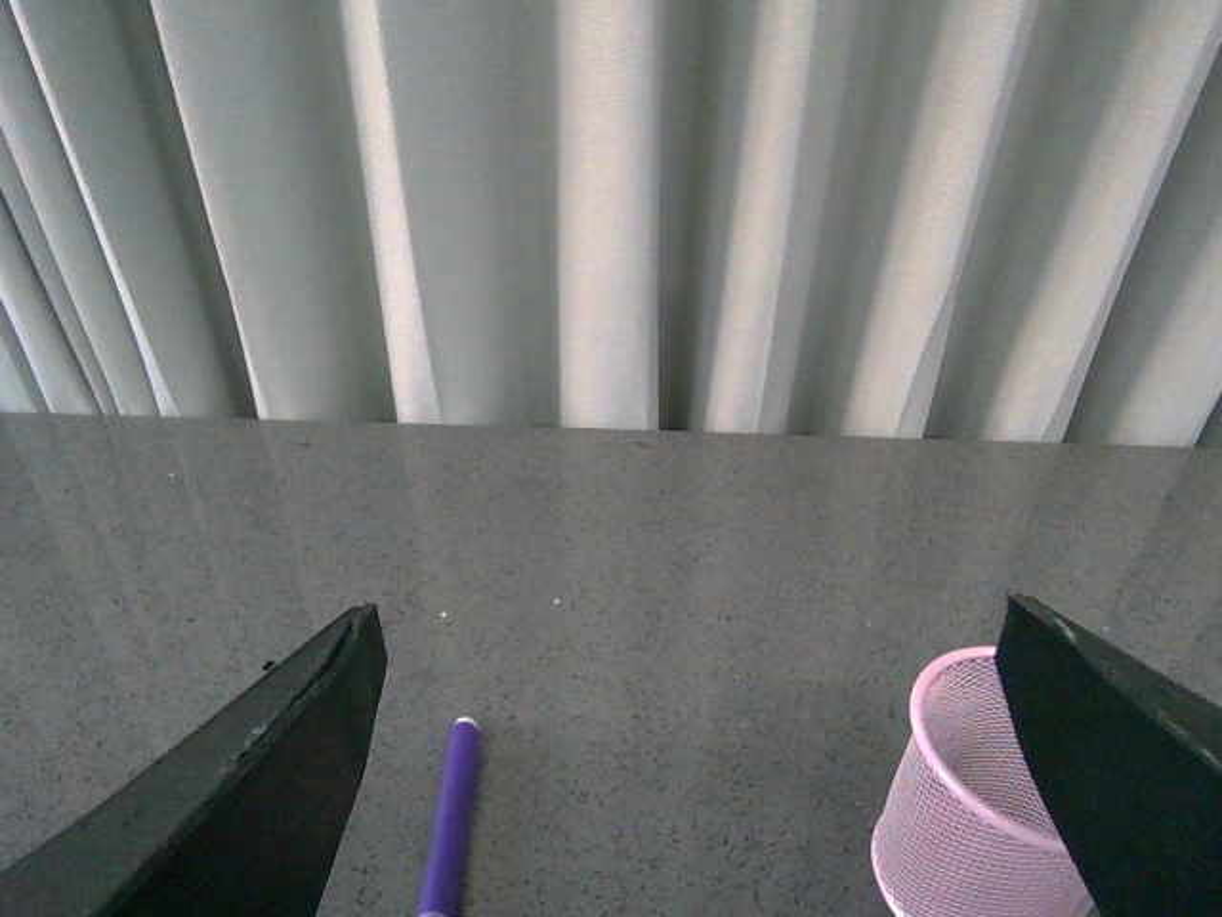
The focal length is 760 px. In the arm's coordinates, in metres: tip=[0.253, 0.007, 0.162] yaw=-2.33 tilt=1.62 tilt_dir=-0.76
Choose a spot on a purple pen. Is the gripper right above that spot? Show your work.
Purple pen: pixel (451, 822)
Spot straight below the gripper: below the picture
Offset right in the picture ≈ -0.075 m
Offset up in the picture ≈ 0.153 m
Picture right, in the arm's axes = (cos(yaw), sin(yaw)) = (cos(-2.33), sin(-2.33)) = (-0.688, -0.725)
Picture up, in the arm's axes = (-sin(yaw), cos(yaw)) = (0.725, -0.688)
Move = offset right × picture right + offset up × picture up = -0.075 × (-0.688, -0.725) + 0.153 × (0.725, -0.688) = (0.163, -0.051) m
Target = tip + move = (0.253, 0.007) + (0.163, -0.051) = (0.416, -0.044) m
Distance to move = √(0.163² + (-0.051)²) = 0.171 m
Lined up (within 0.02 m)? 0.171 ≥ 0.02, so no
